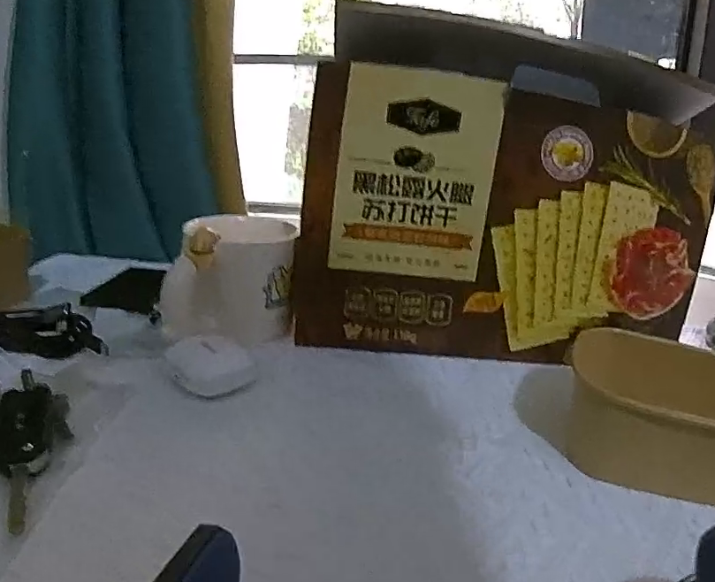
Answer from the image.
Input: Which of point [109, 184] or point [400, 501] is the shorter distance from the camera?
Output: I'd say point [400, 501].
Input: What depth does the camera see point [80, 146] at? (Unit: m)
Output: Around 0.538m.
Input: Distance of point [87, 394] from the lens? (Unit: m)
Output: Looks like 0.321m.
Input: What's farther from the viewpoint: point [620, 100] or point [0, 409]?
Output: The more distant is point [620, 100].
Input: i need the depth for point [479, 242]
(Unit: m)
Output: I'd say 0.390m.
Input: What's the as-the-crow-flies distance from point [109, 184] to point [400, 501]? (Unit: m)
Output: About 0.478m, straight-line.
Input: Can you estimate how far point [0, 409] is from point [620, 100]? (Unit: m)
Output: Looks like 0.471m.
